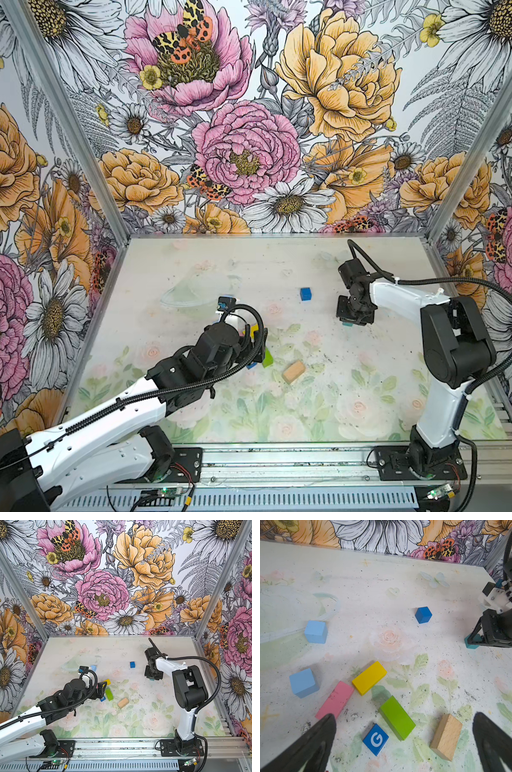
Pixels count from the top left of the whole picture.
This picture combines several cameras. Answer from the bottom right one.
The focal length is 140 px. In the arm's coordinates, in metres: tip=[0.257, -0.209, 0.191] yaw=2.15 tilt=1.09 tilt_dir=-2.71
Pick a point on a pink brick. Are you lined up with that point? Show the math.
Pink brick: pixel (335, 700)
Going straight down, the gripper lands at: (375, 736)
Error right in the image ≈ -0.070 m
Error up in the image ≈ 0.048 m
Image right, in the arm's axes = (cos(yaw), sin(yaw)) = (cos(2.15), sin(2.15)) = (-0.547, 0.837)
Image up, in the arm's axes = (-sin(yaw), cos(yaw)) = (-0.837, -0.547)
Move = error right × image right + error up × image up = -0.070 × (-0.547, 0.837) + 0.048 × (-0.837, -0.547) = (-0.002, -0.085) m
Target = tip + move = (0.257, -0.209) + (-0.002, -0.085) = (0.255, -0.294) m
Distance to move = √((-0.002)² + (-0.085)²) = 0.085 m
Lined up (within 0.02 m)? 0.085 ≥ 0.02, so no
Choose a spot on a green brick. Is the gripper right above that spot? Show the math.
Green brick: pixel (397, 717)
Going straight down, the gripper lands at: (375, 736)
Error right in the image ≈ 0.031 m
Error up in the image ≈ 0.025 m
Image right, in the arm's axes = (cos(yaw), sin(yaw)) = (cos(2.15), sin(2.15)) = (-0.547, 0.837)
Image up, in the arm's axes = (-sin(yaw), cos(yaw)) = (-0.837, -0.547)
Move = error right × image right + error up × image up = 0.031 × (-0.547, 0.837) + 0.025 × (-0.837, -0.547) = (-0.038, 0.012) m
Target = tip + move = (0.257, -0.209) + (-0.038, 0.012) = (0.219, -0.197) m
Distance to move = √((-0.038)² + 0.012²) = 0.040 m
Lined up (within 0.02 m)? 0.040 ≥ 0.02, so no
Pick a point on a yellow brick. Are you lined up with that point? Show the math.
Yellow brick: pixel (369, 677)
Going straight down, the gripper lands at: (375, 736)
Error right in the image ≈ -0.022 m
Error up in the image ≈ 0.089 m
Image right, in the arm's axes = (cos(yaw), sin(yaw)) = (cos(2.15), sin(2.15)) = (-0.547, 0.837)
Image up, in the arm's axes = (-sin(yaw), cos(yaw)) = (-0.837, -0.547)
Move = error right × image right + error up × image up = -0.022 × (-0.547, 0.837) + 0.089 × (-0.837, -0.547) = (-0.062, -0.067) m
Target = tip + move = (0.257, -0.209) + (-0.062, -0.067) = (0.195, -0.276) m
Distance to move = √((-0.062)² + (-0.067)²) = 0.091 m
Lined up (within 0.02 m)? 0.091 ≥ 0.02, so no
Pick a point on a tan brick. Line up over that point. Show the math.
Tan brick: pixel (446, 735)
Going straight down, the gripper lands at: (375, 736)
Error right in the image ≈ 0.119 m
Error up in the image ≈ 0.002 m
Image right, in the arm's axes = (cos(yaw), sin(yaw)) = (cos(2.15), sin(2.15)) = (-0.547, 0.837)
Image up, in the arm's axes = (-sin(yaw), cos(yaw)) = (-0.837, -0.547)
Move = error right × image right + error up × image up = 0.119 × (-0.547, 0.837) + 0.002 × (-0.837, -0.547) = (-0.067, 0.099) m
Target = tip + move = (0.257, -0.209) + (-0.067, 0.099) = (0.190, -0.110) m
Distance to move = √((-0.067)² + 0.099²) = 0.120 m
Lined up before moving (within 0.02 m)? 0.120 ≥ 0.02, so no
